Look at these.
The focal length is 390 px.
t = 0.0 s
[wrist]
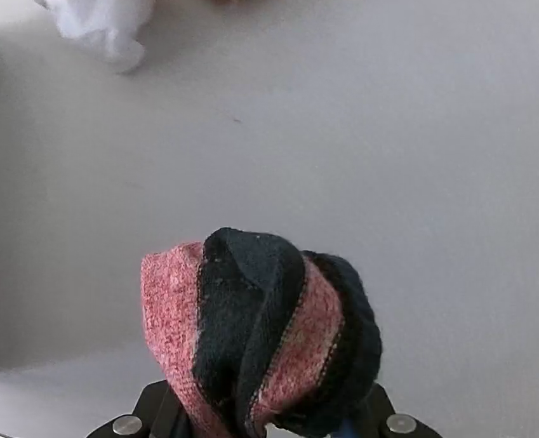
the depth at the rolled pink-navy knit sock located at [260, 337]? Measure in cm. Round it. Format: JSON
{"value_cm": 8}
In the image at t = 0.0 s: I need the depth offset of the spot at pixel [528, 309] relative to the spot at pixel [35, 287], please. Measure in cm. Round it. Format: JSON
{"value_cm": -3}
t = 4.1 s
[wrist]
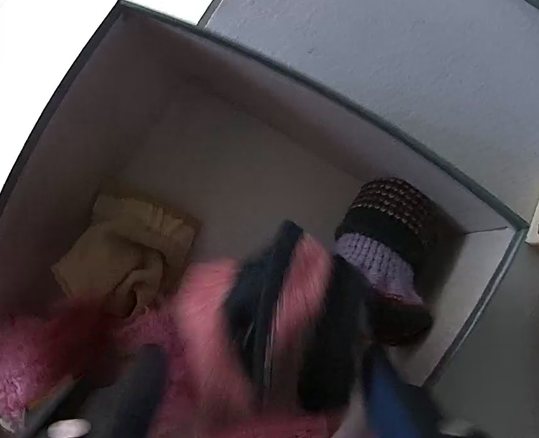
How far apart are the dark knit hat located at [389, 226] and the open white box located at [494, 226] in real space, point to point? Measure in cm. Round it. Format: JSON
{"value_cm": 5}
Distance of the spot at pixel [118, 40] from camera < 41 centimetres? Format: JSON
{"value": true}
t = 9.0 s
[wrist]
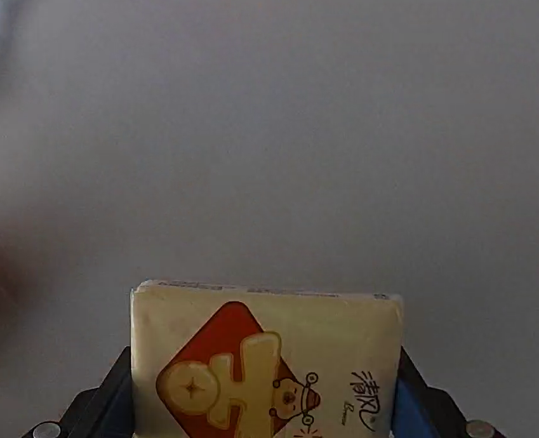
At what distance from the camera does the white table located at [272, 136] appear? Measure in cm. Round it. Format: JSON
{"value_cm": 12}
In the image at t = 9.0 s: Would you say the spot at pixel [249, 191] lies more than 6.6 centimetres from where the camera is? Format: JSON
{"value": true}
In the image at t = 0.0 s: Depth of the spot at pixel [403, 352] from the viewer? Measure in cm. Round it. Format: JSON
{"value_cm": 17}
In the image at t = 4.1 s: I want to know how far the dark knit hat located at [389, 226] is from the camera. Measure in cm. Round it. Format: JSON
{"value_cm": 17}
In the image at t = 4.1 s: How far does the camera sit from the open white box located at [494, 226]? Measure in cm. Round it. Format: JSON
{"value_cm": 14}
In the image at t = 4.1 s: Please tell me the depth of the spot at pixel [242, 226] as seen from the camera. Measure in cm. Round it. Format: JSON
{"value_cm": 23}
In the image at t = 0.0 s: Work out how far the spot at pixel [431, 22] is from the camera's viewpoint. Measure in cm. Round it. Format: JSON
{"value_cm": 17}
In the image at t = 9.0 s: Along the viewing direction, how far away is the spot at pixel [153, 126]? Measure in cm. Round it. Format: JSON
{"value_cm": 13}
